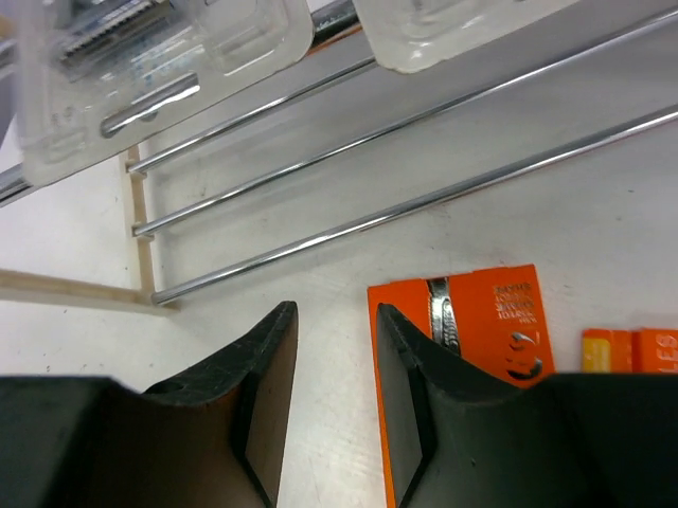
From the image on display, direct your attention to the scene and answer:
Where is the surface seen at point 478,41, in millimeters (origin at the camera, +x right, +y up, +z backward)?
(32, 48, -94)

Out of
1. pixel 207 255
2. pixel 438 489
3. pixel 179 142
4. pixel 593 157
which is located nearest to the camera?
pixel 438 489

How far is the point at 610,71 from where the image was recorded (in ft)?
0.870

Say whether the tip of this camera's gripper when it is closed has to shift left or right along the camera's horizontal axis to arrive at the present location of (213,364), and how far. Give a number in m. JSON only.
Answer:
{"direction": "left", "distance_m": 0.023}

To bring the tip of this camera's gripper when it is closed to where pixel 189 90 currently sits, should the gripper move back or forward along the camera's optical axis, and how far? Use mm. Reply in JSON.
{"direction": "back", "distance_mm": 34}

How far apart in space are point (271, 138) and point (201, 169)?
0.225 feet

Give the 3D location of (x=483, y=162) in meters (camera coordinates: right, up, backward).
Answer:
(0.099, 0.061, -0.280)

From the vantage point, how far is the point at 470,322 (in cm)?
23.9

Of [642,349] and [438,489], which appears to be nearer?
[438,489]

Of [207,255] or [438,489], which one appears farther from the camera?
[207,255]

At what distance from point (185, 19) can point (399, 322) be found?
0.339ft

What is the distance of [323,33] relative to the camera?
110mm

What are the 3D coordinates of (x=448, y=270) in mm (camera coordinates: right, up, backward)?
(73, -12, -273)

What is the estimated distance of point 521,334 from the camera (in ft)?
0.751

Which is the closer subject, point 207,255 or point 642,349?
point 642,349

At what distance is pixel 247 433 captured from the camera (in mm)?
75

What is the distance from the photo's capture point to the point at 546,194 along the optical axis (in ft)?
0.863

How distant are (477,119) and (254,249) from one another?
7.40 inches

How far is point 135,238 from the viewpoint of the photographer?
0.327 meters

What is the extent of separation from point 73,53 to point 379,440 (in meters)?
0.252

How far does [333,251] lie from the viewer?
302 millimetres

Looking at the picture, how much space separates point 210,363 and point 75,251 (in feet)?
1.206

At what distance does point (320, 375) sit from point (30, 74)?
0.226 meters

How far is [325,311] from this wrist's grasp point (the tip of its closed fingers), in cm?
14.7

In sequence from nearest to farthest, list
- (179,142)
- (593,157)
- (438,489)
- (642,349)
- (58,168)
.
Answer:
(438,489) < (58,168) < (642,349) < (593,157) < (179,142)

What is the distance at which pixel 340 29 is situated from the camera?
11.0cm

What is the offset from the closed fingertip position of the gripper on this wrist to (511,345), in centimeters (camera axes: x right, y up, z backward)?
(9.9, -3.3, -8.0)
